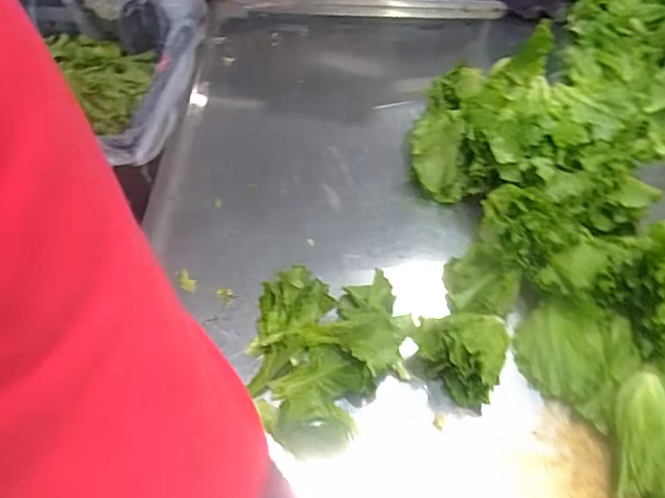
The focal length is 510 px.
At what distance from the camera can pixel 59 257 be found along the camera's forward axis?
12.1 centimetres

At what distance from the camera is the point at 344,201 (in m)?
0.700

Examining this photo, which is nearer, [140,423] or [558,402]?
[140,423]

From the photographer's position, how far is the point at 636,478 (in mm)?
469

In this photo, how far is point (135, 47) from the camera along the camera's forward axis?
994 mm

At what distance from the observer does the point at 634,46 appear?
2.813 feet

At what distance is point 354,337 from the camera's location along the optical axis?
0.518 metres

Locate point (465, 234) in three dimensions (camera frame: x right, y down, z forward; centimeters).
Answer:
(17.7, -2.0, 68.0)

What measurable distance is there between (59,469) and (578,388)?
52.2 centimetres

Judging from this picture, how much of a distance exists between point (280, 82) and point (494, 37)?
54.4 cm

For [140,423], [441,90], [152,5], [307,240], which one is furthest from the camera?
[152,5]

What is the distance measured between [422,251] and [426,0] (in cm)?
60.6

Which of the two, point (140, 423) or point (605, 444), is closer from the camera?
point (140, 423)

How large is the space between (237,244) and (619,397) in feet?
1.473

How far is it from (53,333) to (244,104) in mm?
746

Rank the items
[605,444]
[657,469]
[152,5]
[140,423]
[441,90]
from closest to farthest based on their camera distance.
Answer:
[140,423]
[657,469]
[605,444]
[441,90]
[152,5]

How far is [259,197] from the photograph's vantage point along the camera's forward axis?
0.701 metres

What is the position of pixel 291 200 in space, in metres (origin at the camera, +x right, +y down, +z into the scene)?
(-0.056, -0.066, 0.698)

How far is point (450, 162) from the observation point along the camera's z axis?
702mm

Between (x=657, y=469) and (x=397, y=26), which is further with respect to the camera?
(x=397, y=26)

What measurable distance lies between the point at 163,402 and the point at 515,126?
579mm

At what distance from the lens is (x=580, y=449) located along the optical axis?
0.515 meters

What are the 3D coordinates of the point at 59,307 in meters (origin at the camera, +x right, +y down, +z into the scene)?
(-0.065, 0.014, 0.121)
